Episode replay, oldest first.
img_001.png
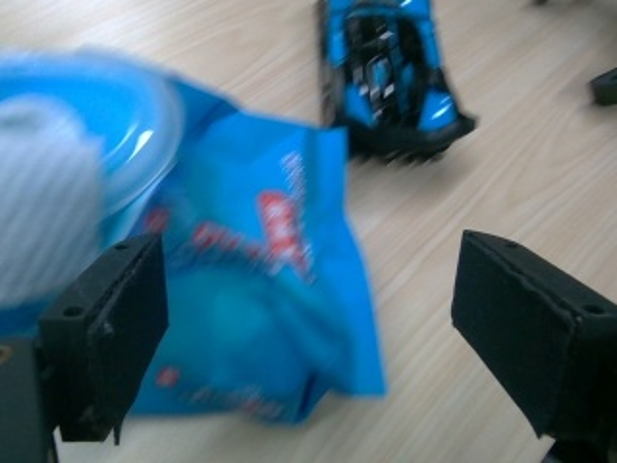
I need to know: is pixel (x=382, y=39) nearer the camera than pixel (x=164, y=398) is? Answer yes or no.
no

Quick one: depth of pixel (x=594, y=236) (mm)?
220

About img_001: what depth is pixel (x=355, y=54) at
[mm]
217

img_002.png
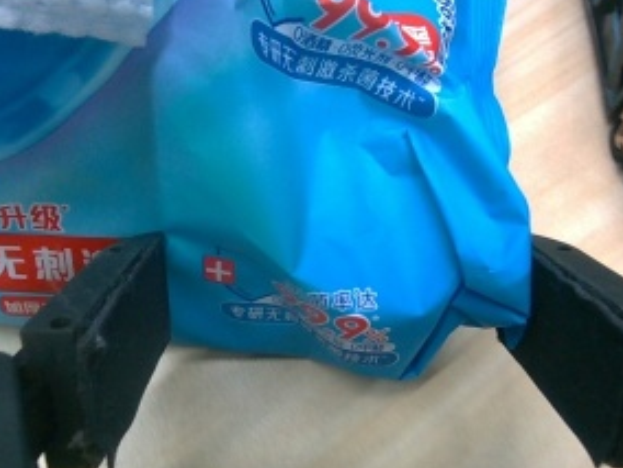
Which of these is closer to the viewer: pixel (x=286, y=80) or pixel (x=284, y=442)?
pixel (x=286, y=80)

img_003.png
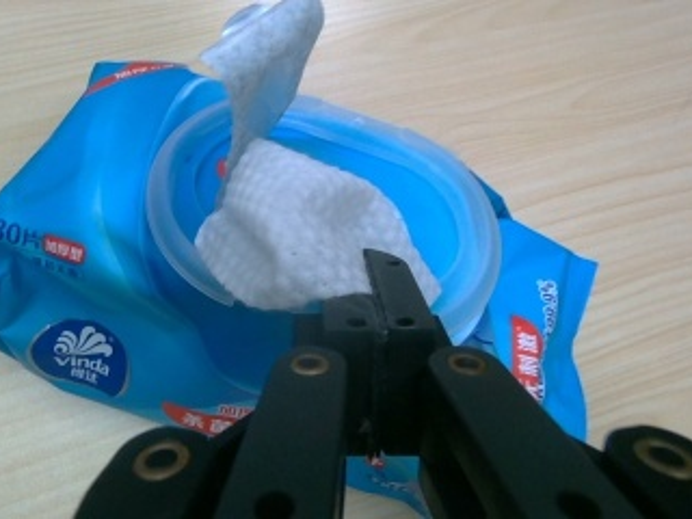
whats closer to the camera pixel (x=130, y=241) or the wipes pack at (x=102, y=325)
pixel (x=130, y=241)

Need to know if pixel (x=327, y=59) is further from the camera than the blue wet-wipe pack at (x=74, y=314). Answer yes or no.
yes

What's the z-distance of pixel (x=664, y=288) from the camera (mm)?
244

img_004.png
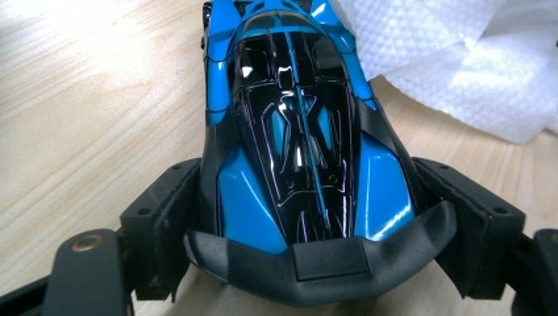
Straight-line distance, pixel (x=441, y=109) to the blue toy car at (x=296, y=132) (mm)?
93

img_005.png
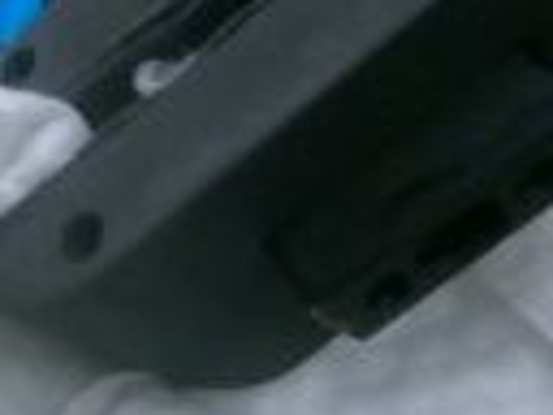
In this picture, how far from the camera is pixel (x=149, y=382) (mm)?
62

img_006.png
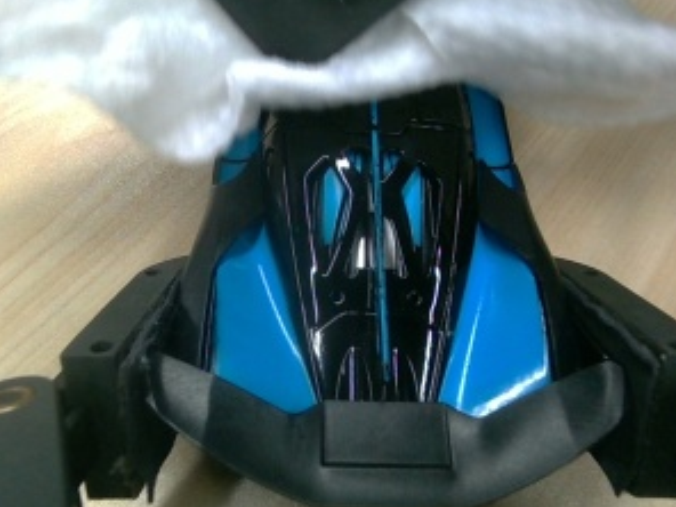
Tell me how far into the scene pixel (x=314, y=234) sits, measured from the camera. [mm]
79

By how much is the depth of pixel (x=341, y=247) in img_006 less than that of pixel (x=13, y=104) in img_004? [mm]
48

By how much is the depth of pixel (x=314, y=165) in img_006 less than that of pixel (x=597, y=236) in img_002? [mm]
65

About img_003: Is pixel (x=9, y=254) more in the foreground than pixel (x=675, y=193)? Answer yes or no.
yes

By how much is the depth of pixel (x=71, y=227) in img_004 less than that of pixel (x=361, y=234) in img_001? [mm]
104

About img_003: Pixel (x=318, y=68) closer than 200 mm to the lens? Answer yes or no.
no

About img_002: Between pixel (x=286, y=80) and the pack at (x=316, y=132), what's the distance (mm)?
10

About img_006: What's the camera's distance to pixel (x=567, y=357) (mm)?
73

